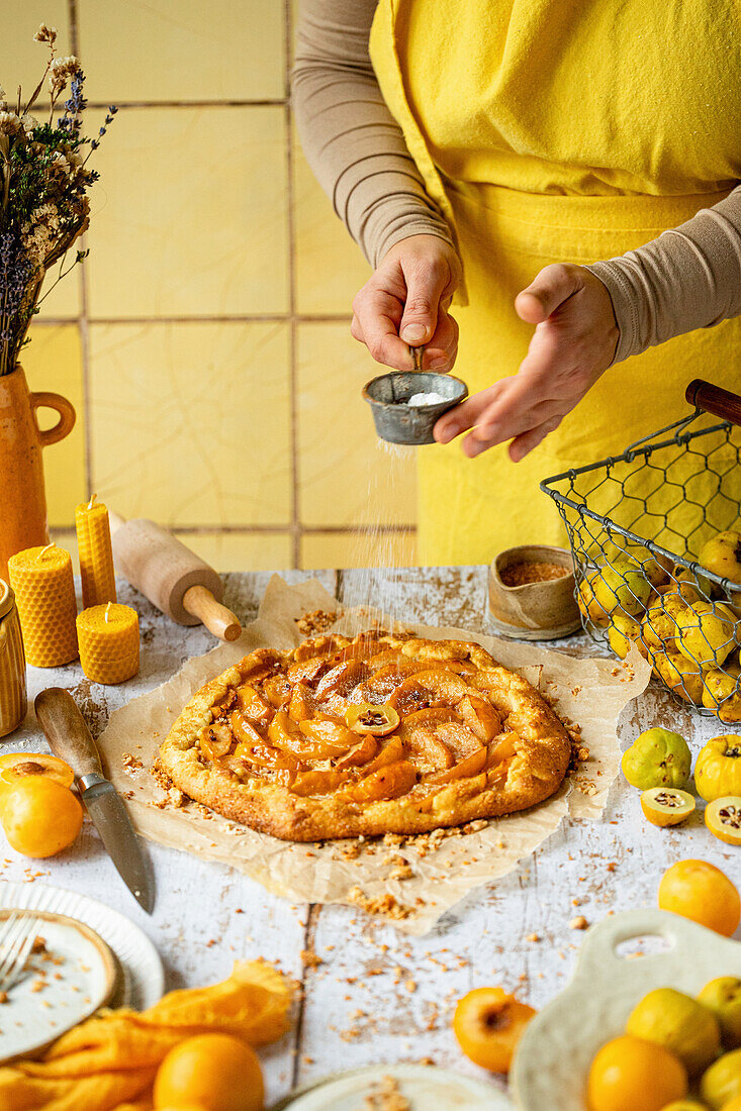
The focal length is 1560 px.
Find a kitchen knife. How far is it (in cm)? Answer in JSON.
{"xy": [96, 789], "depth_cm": 105.0}
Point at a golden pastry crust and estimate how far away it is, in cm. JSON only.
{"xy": [366, 740], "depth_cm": 108.9}
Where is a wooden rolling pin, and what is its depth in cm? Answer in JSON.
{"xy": [172, 576], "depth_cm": 126.4}
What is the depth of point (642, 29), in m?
1.179
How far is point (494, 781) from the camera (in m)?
1.062
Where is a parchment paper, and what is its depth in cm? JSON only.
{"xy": [374, 860], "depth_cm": 101.0}
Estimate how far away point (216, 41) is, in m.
1.794
